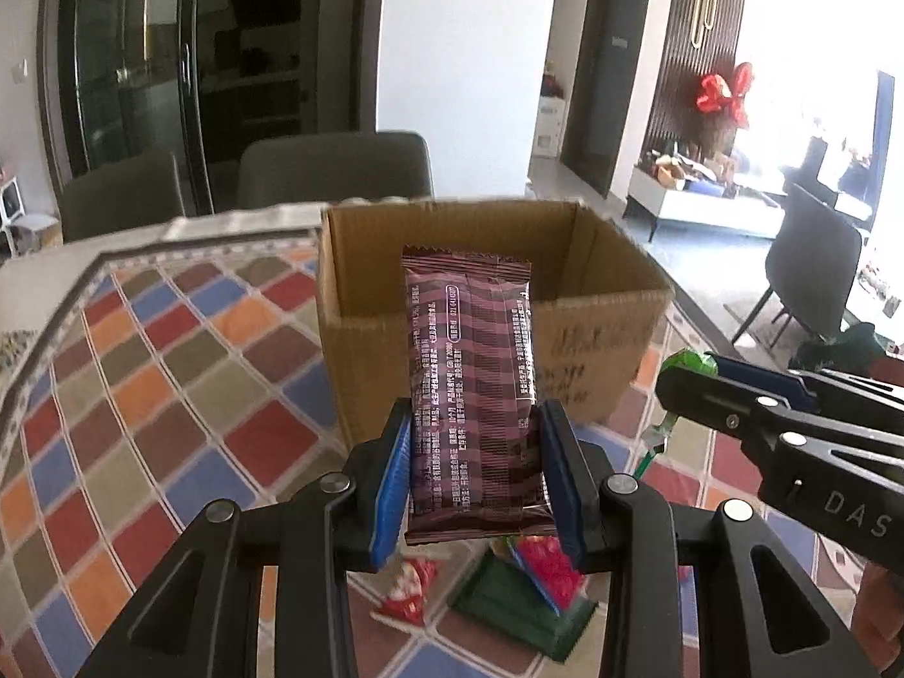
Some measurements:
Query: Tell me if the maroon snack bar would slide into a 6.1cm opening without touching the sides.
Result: Yes
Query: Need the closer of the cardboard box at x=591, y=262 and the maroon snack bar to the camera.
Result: The maroon snack bar
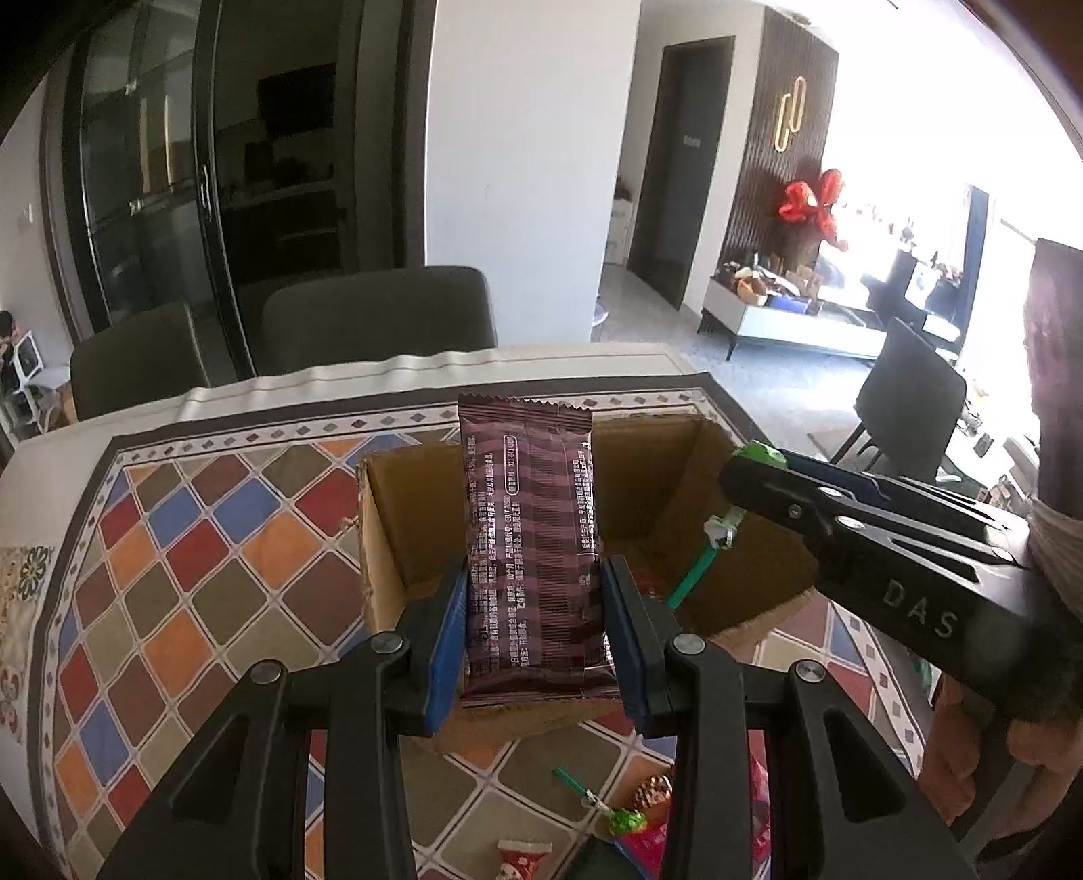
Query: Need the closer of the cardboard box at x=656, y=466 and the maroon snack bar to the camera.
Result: The maroon snack bar
